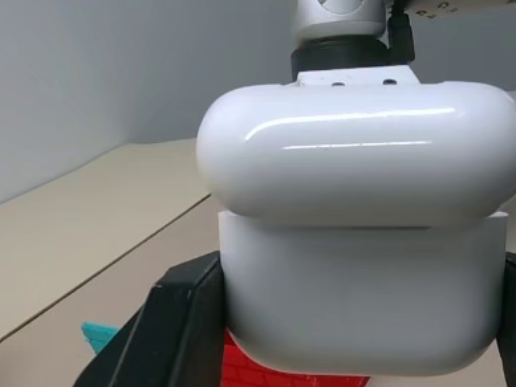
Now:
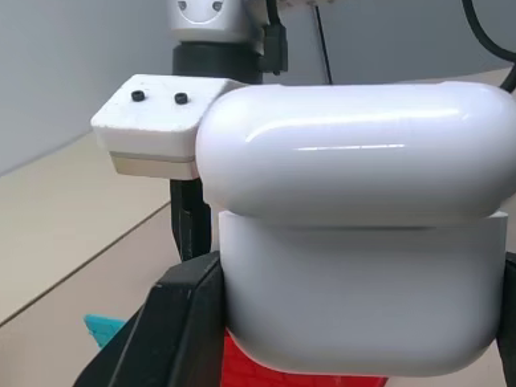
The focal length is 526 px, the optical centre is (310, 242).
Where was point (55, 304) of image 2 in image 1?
[57, 316]
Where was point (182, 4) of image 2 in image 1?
moved
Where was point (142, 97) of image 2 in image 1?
moved
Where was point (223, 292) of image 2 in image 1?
on the gripper
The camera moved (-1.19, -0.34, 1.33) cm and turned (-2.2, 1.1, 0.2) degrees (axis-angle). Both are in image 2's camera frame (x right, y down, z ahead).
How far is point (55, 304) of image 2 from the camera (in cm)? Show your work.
Same point in image 1: (57, 316)
Lens distortion: small
Without the rotation = (57, 316) rotated by (2.2, -1.1, -0.2) degrees = (46, 297)
Parallax in x = 46 - 55 = -9 px, too small to triangulate
Depth: about 35.8 cm
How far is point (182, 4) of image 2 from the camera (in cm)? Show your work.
Same point in image 1: it moved, so can't triangulate
Depth: about 26.3 cm
